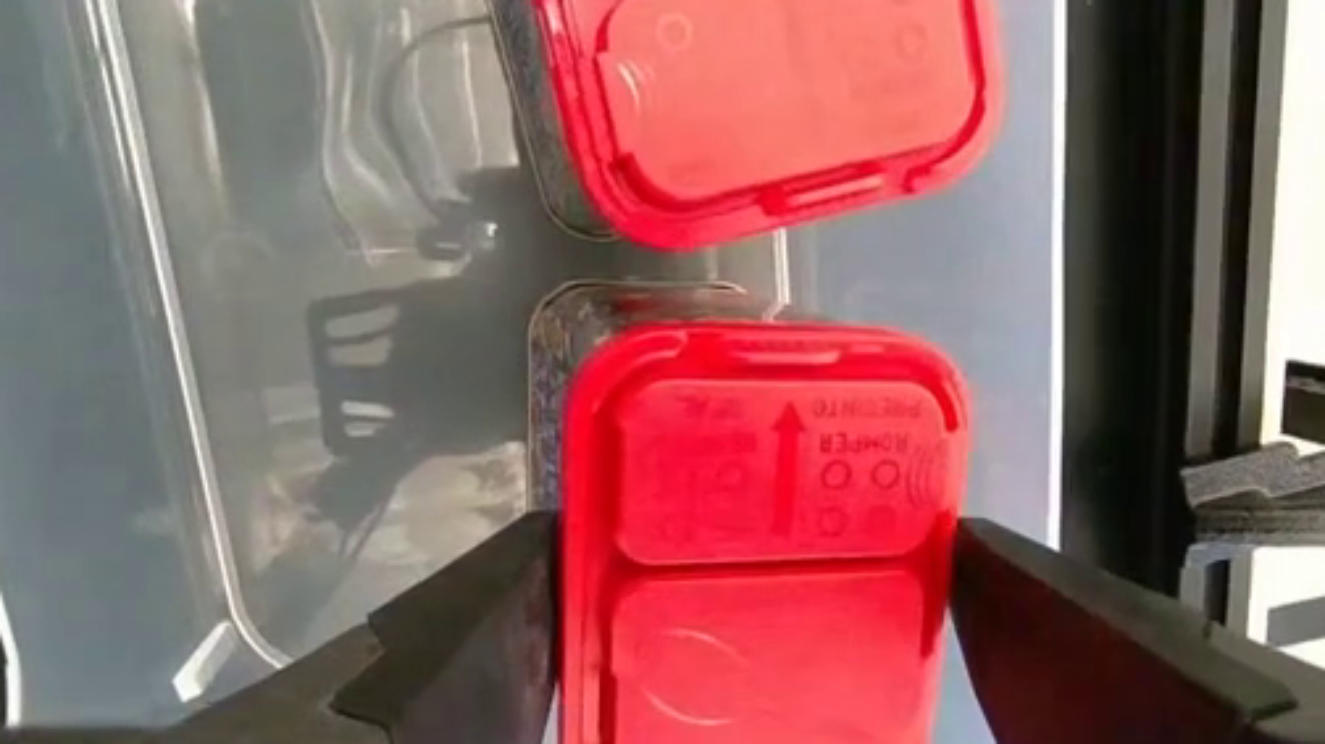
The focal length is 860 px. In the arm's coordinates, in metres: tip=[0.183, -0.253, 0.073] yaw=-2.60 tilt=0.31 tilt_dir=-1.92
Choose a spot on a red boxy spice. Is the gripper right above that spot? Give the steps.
Red boxy spice: pixel (758, 616)
Spot straight below the gripper: (770, 552)
Gap right in the image ≈ -0.008 m
Gap up in the image ≈ -0.001 m
Image right, in the arm's axes = (cos(yaw), sin(yaw)) = (cos(-2.60), sin(-2.60)) = (-0.857, -0.516)
Image up, in the arm's axes = (-sin(yaw), cos(yaw)) = (0.516, -0.857)
Move = gap right × image right + gap up × image up = -0.008 × (-0.857, -0.516) + (-0.001) × (0.516, -0.857) = (0.006, 0.005) m
New position = tip + move = (0.183, -0.253) + (0.006, 0.005) = (0.189, -0.248) m
Length of the move = √(0.006² + 0.005²) = 0.008 m
Lined up (within 0.02 m)? 0.008 < 0.02, so yes
